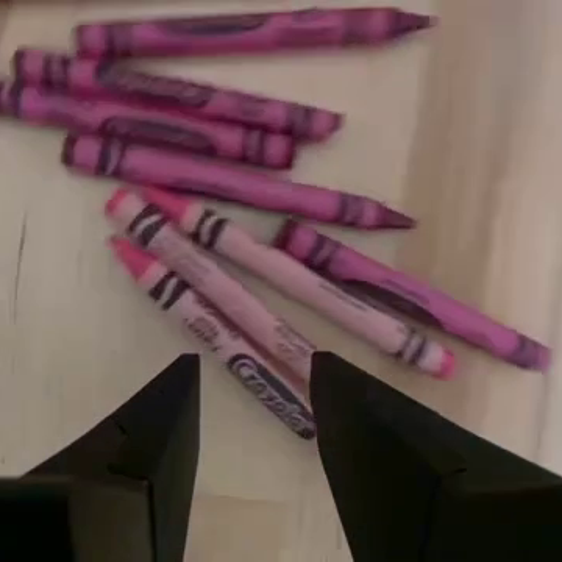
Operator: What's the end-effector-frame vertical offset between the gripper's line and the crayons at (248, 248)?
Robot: Up: 19mm.
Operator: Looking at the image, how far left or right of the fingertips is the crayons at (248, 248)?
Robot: Left: 2mm.
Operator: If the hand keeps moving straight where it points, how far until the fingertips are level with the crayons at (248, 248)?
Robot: 29mm.
